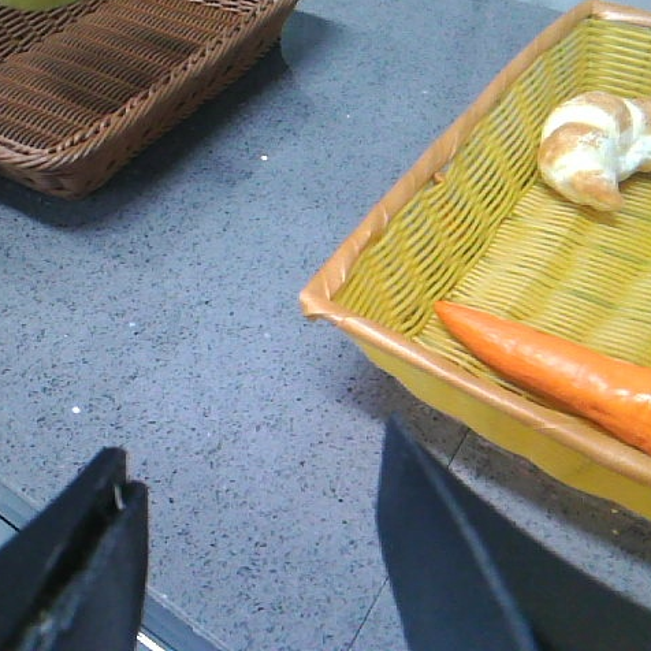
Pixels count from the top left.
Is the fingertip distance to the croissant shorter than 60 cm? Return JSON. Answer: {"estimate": true}
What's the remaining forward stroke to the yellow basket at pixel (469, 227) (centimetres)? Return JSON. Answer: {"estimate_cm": 30.1}
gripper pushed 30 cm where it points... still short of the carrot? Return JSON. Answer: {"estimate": false}
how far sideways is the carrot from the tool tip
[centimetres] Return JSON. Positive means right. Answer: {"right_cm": 16.6}
